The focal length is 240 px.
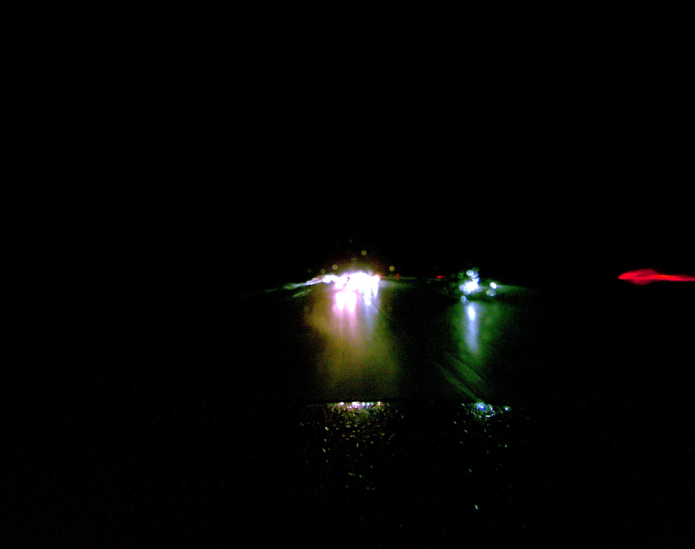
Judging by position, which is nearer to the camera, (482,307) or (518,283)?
(482,307)

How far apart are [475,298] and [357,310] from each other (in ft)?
26.4

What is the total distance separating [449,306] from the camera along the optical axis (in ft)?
38.8

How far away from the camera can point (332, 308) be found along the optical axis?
488 inches

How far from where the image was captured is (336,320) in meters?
9.05

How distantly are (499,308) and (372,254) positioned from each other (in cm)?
6671

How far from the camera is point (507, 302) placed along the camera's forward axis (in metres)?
12.5

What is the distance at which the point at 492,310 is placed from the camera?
34.0ft

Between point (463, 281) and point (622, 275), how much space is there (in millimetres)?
25750

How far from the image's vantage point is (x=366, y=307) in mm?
12350

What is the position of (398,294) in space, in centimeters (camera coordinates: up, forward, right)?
(-137, 1922, 392)

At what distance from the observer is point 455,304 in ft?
40.5

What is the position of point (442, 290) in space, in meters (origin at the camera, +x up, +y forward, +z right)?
(-0.93, 17.42, 6.68)

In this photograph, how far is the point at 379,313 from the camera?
1054cm

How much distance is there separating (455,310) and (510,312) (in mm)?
2004

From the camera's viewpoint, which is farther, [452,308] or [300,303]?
[300,303]

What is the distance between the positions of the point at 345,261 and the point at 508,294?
61987 mm

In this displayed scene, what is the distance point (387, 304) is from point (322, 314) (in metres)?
4.13

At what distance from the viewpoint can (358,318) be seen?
9.59m

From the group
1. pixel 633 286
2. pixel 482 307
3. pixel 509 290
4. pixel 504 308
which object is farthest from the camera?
pixel 509 290

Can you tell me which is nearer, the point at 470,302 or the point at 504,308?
the point at 504,308

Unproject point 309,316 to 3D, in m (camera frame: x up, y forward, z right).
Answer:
(-1.65, 10.10, -1.62)

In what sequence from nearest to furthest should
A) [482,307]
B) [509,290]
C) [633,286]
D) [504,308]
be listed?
1. [504,308]
2. [482,307]
3. [633,286]
4. [509,290]
